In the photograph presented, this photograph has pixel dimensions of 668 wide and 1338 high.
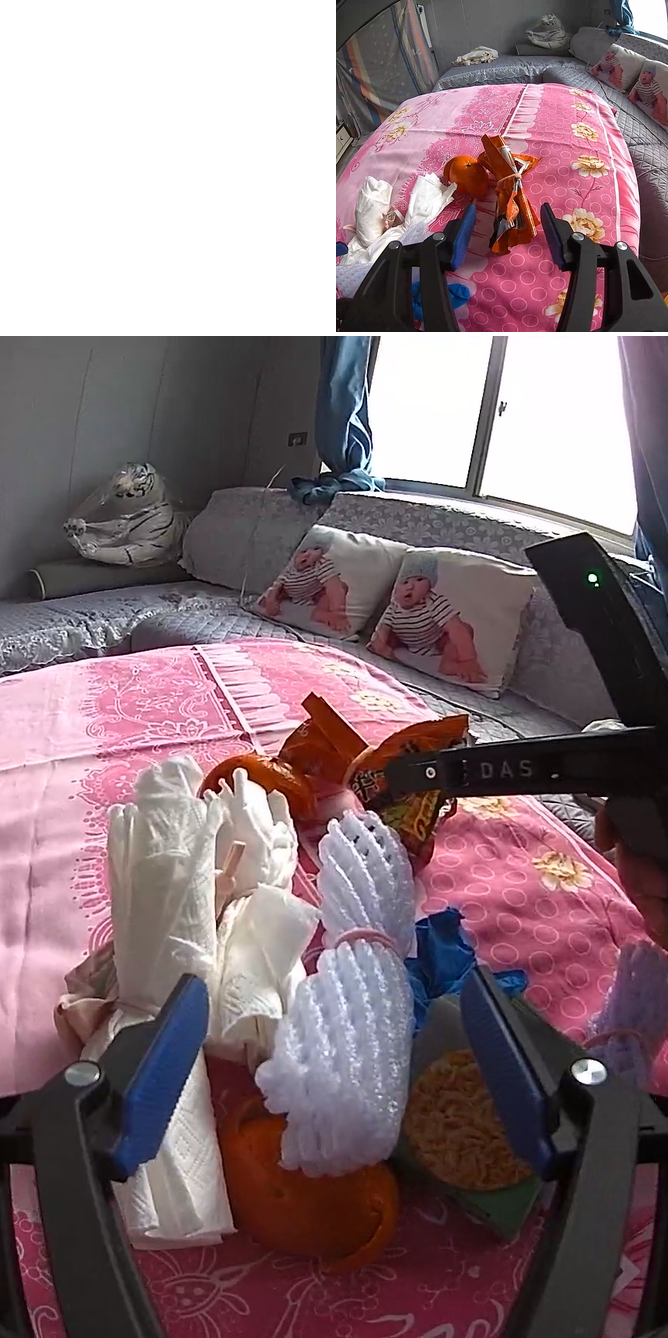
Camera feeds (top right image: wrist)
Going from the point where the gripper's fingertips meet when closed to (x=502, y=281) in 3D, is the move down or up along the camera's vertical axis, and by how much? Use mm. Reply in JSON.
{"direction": "down", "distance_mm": 74}

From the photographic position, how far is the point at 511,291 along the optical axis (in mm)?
112

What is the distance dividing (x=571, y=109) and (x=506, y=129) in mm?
146

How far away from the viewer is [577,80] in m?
0.798

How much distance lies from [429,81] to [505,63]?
935 mm

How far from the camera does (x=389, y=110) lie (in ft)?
5.493

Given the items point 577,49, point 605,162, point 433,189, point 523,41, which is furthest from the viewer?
point 523,41

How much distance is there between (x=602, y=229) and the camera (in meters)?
0.133

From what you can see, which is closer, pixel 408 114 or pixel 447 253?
pixel 447 253

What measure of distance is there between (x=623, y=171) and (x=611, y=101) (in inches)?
24.96

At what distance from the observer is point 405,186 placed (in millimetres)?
229

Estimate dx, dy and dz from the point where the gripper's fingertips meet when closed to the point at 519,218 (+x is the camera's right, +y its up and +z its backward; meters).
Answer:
(0.008, -0.009, -0.003)

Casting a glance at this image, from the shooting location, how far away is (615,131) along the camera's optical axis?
10.24 inches

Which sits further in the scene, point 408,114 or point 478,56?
point 478,56

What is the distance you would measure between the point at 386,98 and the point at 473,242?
2.285 meters

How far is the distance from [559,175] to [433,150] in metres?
0.220

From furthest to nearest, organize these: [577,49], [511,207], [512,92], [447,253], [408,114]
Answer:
[577,49]
[408,114]
[512,92]
[511,207]
[447,253]

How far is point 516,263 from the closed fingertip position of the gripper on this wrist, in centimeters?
6.1

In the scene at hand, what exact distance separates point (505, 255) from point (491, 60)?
177.2 centimetres

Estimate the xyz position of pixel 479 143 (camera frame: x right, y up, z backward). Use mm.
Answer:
(-39, 38, -265)

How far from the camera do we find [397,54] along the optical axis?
116.4 cm

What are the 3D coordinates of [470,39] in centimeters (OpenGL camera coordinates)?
(-44.1, 170.0, -156.4)

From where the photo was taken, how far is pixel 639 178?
33.0cm

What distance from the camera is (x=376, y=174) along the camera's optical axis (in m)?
0.265

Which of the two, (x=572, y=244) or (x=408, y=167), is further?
(x=408, y=167)

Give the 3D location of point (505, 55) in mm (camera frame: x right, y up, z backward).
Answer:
(26, 1409, -1641)

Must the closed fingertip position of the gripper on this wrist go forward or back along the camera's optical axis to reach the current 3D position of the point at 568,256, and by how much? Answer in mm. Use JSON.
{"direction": "back", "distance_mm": 65}
